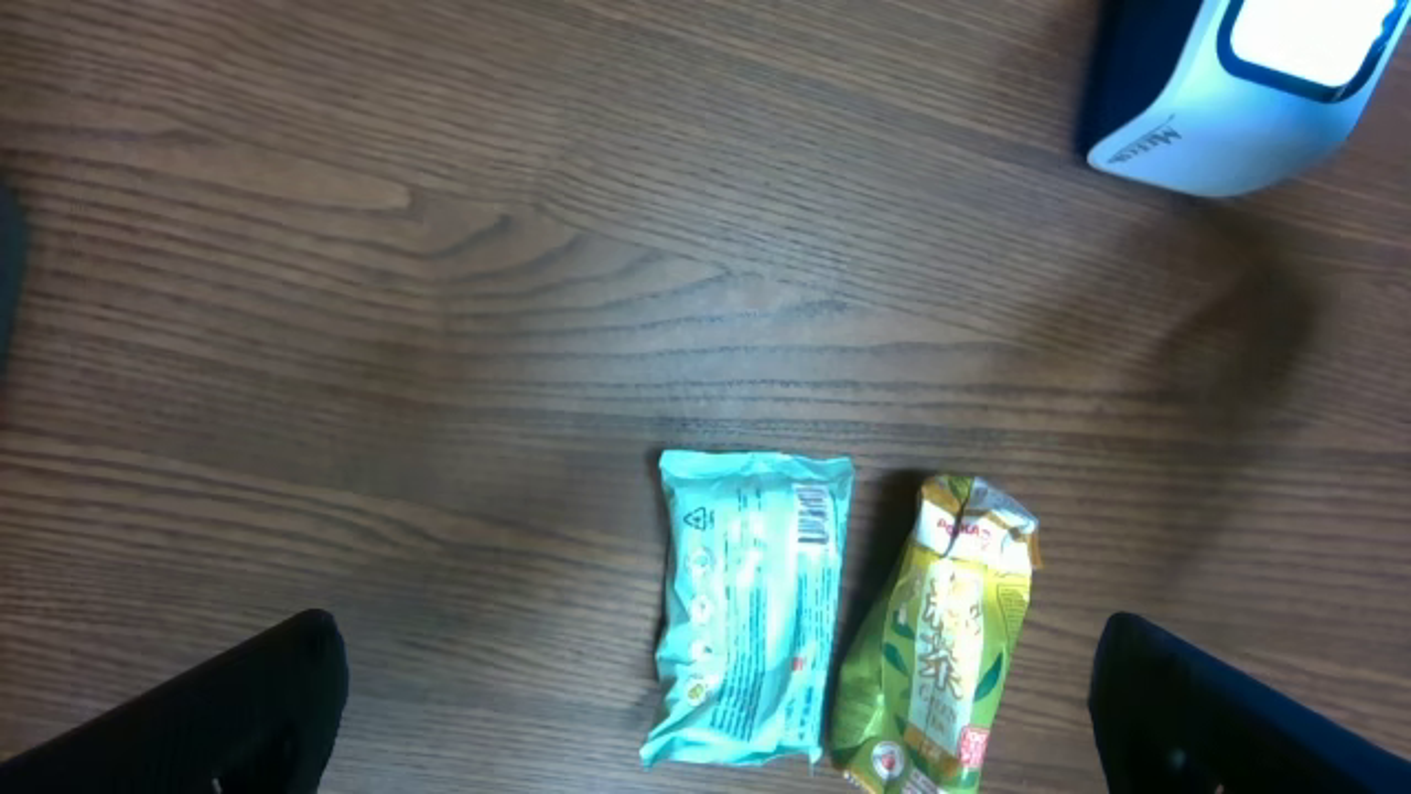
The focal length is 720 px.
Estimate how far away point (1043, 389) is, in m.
0.34
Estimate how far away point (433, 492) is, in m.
0.29
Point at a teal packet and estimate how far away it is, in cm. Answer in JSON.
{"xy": [757, 503], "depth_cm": 29.0}
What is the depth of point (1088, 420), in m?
0.34
